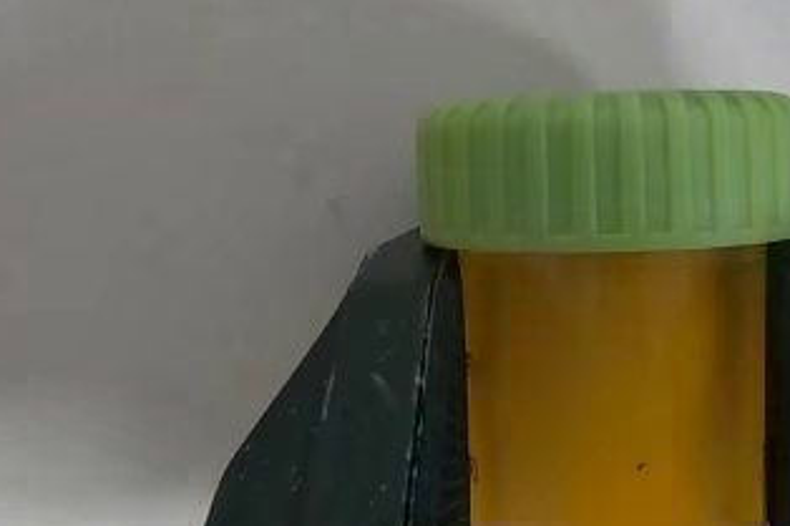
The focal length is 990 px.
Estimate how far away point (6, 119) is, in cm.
9.8
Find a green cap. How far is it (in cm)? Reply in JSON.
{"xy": [615, 167], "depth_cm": 7.9}
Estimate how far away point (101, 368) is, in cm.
10.0
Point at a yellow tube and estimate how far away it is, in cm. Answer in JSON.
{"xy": [615, 484], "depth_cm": 8.3}
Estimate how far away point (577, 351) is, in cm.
8.2
